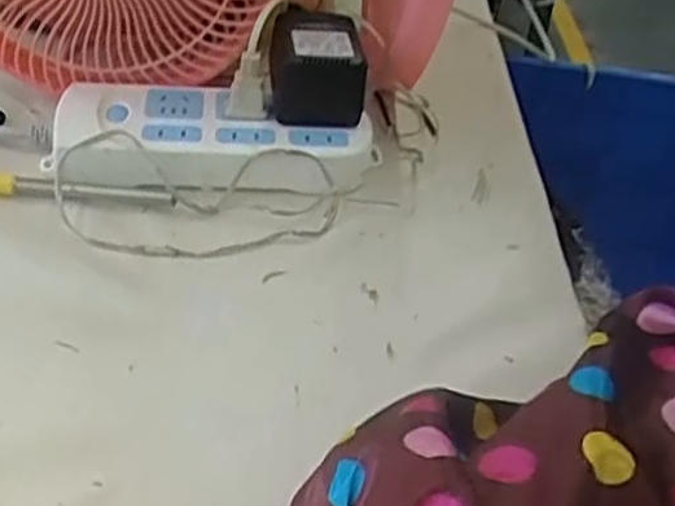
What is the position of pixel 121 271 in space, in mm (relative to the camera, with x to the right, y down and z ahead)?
(-112, 9, 423)

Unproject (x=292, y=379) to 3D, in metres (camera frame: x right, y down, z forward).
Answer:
(-0.021, 0.058, 0.381)

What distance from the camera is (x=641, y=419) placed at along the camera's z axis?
28.8cm

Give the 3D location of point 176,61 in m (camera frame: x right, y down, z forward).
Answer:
(-0.102, -0.121, 0.520)

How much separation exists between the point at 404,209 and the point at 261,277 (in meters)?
0.103

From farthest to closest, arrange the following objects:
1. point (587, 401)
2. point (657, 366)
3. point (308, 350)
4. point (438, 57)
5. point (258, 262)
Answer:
point (438, 57), point (258, 262), point (308, 350), point (657, 366), point (587, 401)

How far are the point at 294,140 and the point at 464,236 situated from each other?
11.2 cm

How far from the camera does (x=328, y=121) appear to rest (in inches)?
19.51

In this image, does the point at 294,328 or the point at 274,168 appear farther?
the point at 274,168

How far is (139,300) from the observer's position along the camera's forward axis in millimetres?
407

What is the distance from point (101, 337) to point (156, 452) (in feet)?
0.234

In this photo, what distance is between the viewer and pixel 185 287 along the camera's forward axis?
1.365 feet

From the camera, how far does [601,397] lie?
0.289 m

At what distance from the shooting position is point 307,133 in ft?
1.612

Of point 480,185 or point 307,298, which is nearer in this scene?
point 307,298

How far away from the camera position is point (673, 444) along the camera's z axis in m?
0.284

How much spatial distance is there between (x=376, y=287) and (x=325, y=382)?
0.071 meters

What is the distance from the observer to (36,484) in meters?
0.320

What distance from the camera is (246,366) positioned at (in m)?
0.383

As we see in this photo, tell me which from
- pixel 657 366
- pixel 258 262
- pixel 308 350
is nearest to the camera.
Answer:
pixel 657 366

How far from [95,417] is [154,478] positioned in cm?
3.9

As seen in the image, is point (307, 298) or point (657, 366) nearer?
point (657, 366)

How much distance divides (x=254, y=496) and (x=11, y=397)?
0.115 m
